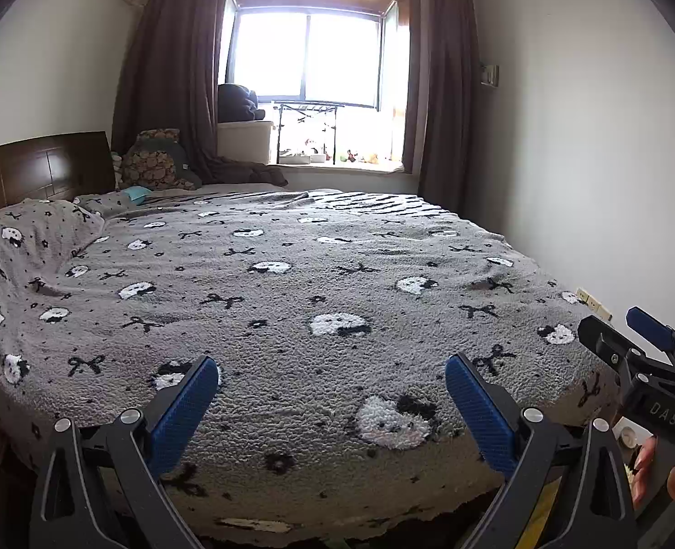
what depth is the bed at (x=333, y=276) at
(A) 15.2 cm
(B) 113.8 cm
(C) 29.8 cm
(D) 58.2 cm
(D)
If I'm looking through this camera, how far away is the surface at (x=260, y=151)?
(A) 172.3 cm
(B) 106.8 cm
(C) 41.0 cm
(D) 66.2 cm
(A)
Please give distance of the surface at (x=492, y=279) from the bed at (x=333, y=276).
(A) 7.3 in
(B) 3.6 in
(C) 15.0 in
(C)
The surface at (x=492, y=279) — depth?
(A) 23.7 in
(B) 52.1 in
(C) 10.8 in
(A)
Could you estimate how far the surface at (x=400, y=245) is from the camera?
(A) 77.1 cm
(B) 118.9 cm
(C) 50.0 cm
(A)
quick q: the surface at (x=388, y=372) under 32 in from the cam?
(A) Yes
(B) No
(A)
